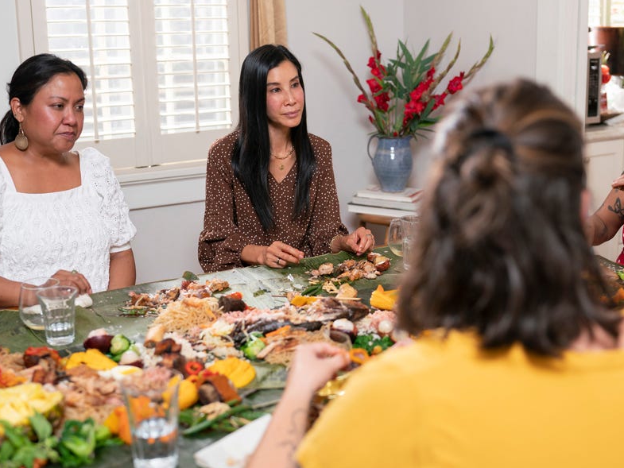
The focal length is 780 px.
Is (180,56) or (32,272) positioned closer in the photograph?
(32,272)

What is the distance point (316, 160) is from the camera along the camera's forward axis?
3.23 metres

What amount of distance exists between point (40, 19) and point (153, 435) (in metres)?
2.78

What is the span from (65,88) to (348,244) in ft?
3.72

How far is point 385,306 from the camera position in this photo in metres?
2.05

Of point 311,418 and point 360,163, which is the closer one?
point 311,418

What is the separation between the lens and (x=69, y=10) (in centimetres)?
364

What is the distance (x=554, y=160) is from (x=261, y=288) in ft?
4.73

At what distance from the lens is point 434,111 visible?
4.56 meters

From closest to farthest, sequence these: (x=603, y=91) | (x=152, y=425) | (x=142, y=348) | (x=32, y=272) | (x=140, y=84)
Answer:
(x=152, y=425)
(x=142, y=348)
(x=32, y=272)
(x=140, y=84)
(x=603, y=91)

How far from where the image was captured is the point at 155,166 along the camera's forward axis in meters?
3.98

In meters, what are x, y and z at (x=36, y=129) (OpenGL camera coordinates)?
(-0.96, 0.37, -2.73)

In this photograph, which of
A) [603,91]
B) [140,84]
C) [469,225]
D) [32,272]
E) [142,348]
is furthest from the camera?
[603,91]

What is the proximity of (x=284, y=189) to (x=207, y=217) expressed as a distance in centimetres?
33

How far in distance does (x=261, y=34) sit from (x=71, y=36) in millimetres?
946

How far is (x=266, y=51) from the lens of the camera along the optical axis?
306cm

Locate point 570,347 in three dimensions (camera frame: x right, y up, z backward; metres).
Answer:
(0.33, -0.15, -0.99)

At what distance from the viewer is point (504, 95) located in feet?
3.25

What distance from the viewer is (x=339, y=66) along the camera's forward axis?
447 centimetres

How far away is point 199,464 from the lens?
134 centimetres

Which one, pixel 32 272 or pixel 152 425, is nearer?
pixel 152 425

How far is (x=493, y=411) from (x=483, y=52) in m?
3.57

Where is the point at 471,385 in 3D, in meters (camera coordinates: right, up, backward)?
(0.20, -0.19, -0.95)
